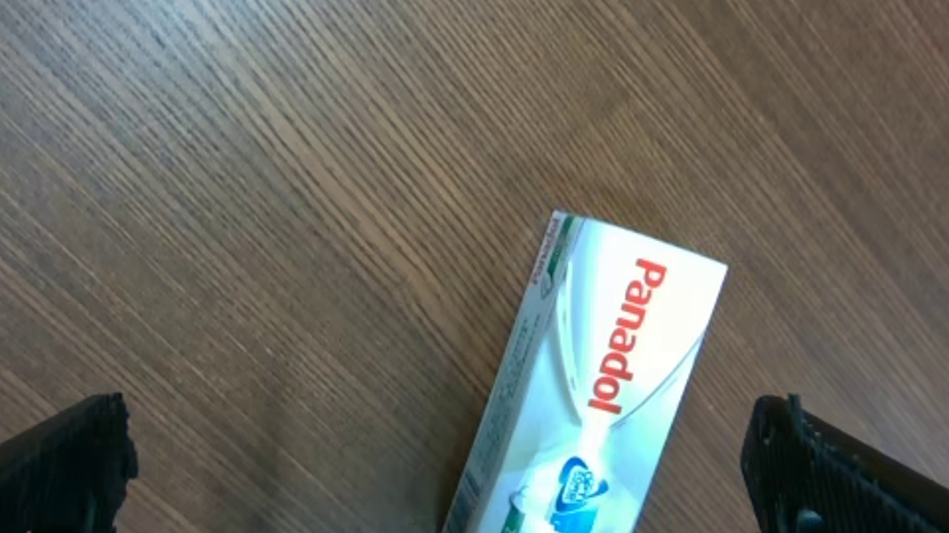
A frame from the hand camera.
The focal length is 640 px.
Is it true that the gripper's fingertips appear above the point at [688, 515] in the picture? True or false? True.
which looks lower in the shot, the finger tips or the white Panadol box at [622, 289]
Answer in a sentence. In the shot, the finger tips appear lower than the white Panadol box at [622, 289].
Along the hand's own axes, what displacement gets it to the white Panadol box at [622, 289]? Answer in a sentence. Move 2.1 inches to the right, 1.4 inches down and 3.5 inches forward.
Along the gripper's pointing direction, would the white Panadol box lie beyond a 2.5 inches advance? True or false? True.
